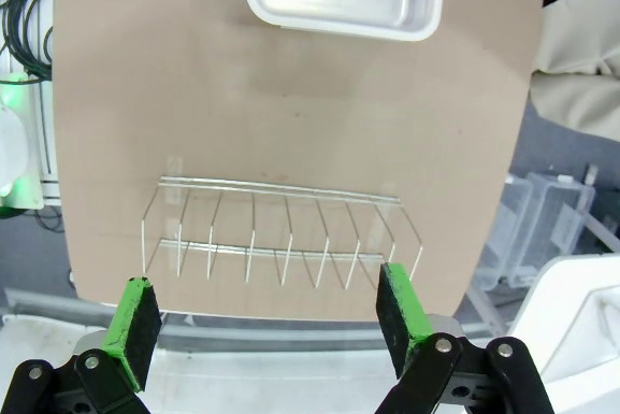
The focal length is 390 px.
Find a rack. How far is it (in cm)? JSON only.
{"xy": [289, 230], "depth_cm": 49.5}
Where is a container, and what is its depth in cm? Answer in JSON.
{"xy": [399, 9], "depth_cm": 39.1}
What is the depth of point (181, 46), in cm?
39.8
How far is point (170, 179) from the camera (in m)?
0.46
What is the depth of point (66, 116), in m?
0.42
